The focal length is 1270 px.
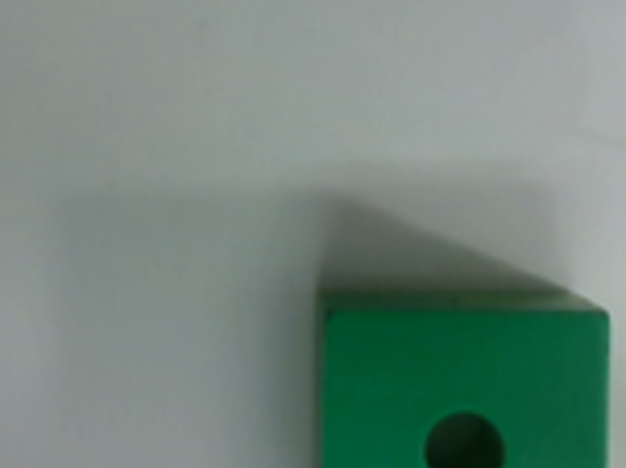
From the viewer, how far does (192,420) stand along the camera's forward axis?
29.8 centimetres

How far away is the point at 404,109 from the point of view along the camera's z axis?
0.293m

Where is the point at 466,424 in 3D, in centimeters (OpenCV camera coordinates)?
(3.5, 4.3, 29.5)

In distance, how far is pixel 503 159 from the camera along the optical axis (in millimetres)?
295

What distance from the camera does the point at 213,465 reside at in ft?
0.981

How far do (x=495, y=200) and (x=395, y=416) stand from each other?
59 mm

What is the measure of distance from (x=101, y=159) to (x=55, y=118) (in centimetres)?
1.4

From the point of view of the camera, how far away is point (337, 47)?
291 mm

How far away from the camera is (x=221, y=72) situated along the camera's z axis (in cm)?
29.0

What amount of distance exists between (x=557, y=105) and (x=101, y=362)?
0.121 meters

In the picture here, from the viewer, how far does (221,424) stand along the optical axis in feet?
0.978

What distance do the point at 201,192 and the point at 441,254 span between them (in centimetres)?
5.7

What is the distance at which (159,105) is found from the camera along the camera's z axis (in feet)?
0.952

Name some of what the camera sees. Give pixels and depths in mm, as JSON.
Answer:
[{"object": "green block", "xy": [462, 445], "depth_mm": 296}]

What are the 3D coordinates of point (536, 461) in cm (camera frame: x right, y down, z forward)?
(4.6, 4.7, 27.1)
